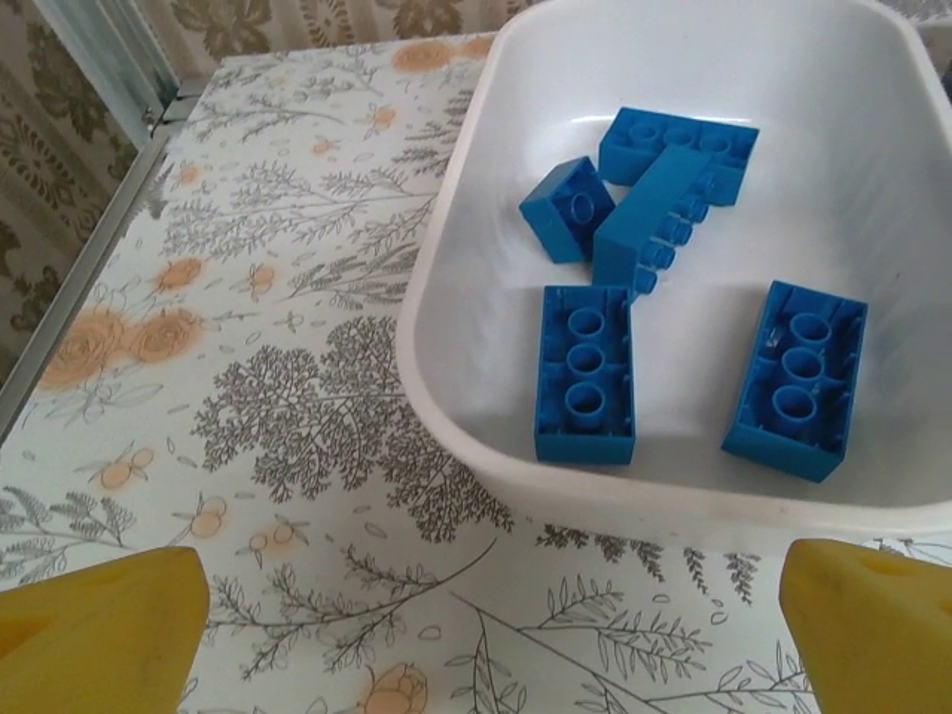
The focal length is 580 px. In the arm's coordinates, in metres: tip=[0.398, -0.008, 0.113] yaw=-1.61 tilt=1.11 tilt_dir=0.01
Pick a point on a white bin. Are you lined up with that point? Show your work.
White bin: pixel (491, 149)
Spot straight below the gripper: (525, 670)
Offset right in the picture ≈ -0.002 m
Offset up in the picture ≈ 0.178 m
Picture right, in the arm's axes = (cos(yaw), sin(yaw)) = (cos(-1.61), sin(-1.61)) = (-0.039, -0.999)
Picture up, in the arm's axes = (-sin(yaw), cos(yaw)) = (0.999, -0.039)
Move = offset right × picture right + offset up × picture up = -0.002 × (-0.039, -0.999) + 0.178 × (0.999, -0.039) = (0.178, -0.005) m
New position = tip + move = (0.398, -0.008) + (0.178, -0.005) = (0.576, -0.013) m
Length of the move = √(0.178² + (-0.005)²) = 0.178 m
Lined up (within 0.02 m)? 0.178 ≥ 0.02, so no
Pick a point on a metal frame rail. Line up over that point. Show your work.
Metal frame rail: pixel (89, 253)
Spot straight below the gripper: (525, 670)
Offset right in the picture ≈ -0.246 m
Offset up in the picture ≈ 0.225 m
Picture right, in the arm's axes = (cos(yaw), sin(yaw)) = (cos(-1.61), sin(-1.61)) = (-0.039, -0.999)
Picture up, in the arm's axes = (-sin(yaw), cos(yaw)) = (0.999, -0.039)
Move = offset right × picture right + offset up × picture up = -0.246 × (-0.039, -0.999) + 0.225 × (0.999, -0.039) = (0.234, 0.237) m
New position = tip + move = (0.398, -0.008) + (0.234, 0.237) = (0.632, 0.229) m
Length of the move = √(0.234² + 0.237²) = 0.333 m
Lined up before the move (within 0.02 m)? 0.333 ≥ 0.02, so no
